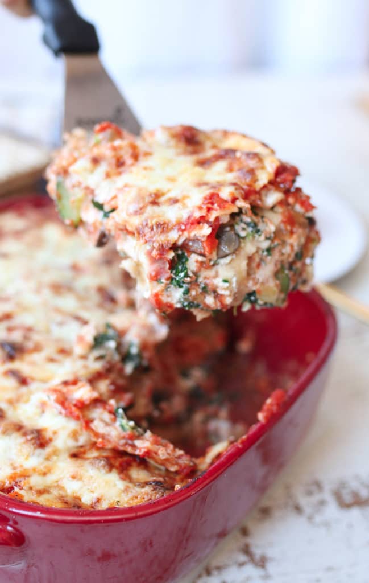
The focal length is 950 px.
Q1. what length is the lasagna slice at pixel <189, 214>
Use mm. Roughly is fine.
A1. 111 mm

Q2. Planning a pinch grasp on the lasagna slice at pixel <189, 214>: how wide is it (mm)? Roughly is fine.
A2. 75 mm

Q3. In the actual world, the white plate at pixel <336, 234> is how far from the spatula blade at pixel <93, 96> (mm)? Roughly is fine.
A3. 176 mm

